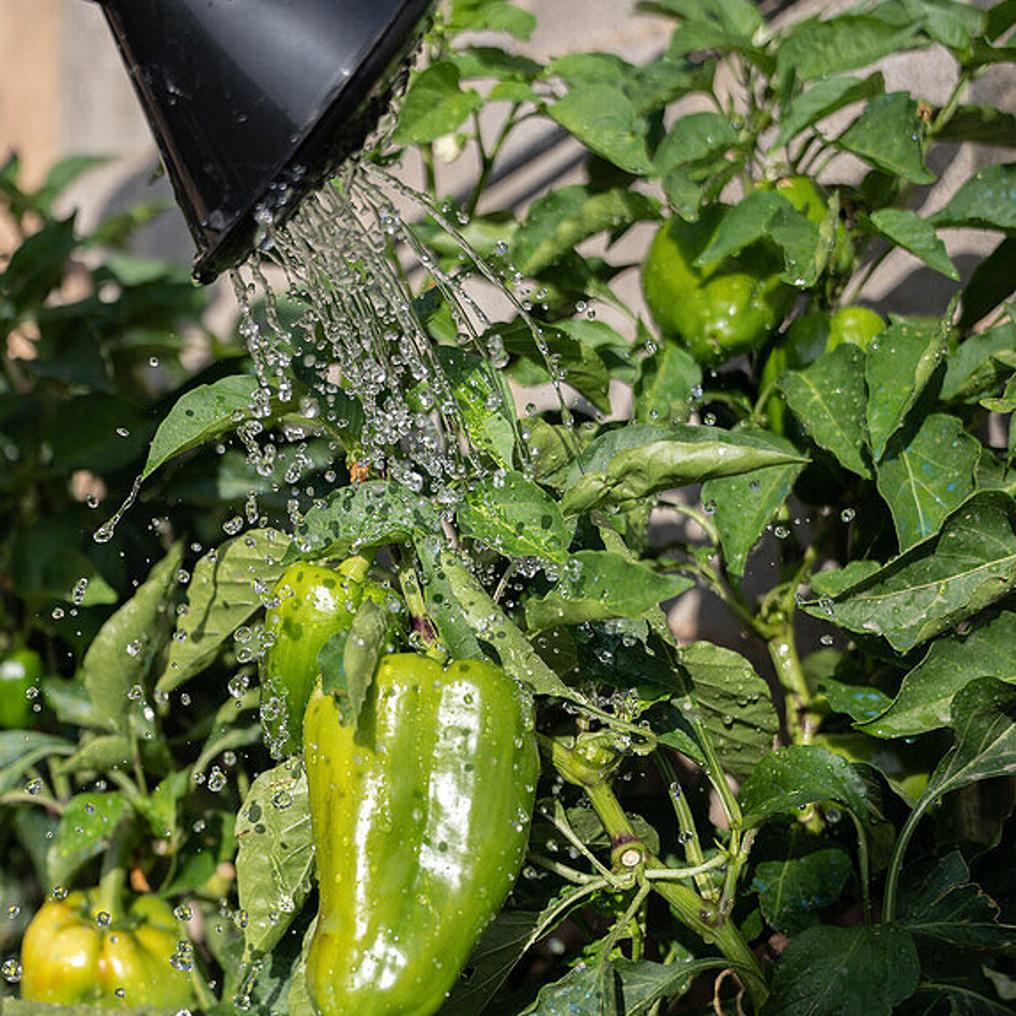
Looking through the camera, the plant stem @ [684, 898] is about 0.653 m away.
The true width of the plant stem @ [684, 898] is 0.010 m.
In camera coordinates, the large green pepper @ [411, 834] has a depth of 0.599 m.
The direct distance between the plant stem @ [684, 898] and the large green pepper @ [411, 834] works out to 0.105 m.
